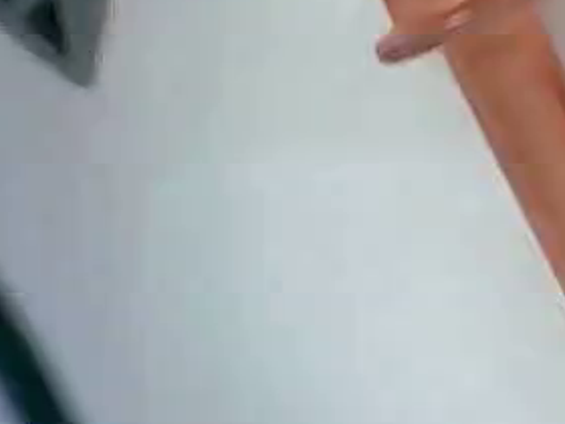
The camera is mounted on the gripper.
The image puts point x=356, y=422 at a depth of 0.183 m.
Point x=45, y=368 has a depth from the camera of 0.173 m.
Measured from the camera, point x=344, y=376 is 0.184 m away.
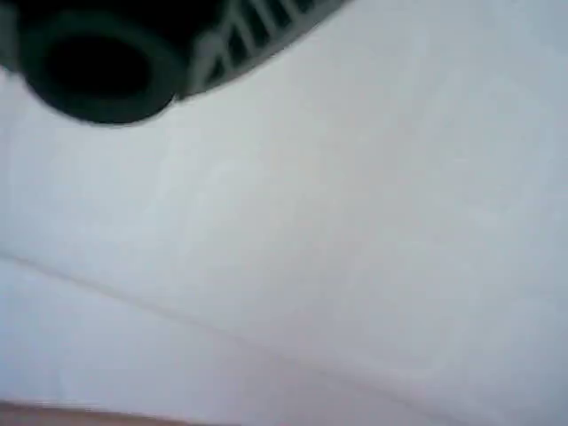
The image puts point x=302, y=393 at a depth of 0.311 m.
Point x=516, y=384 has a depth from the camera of 0.304 m.
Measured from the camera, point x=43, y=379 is 0.321 m away.
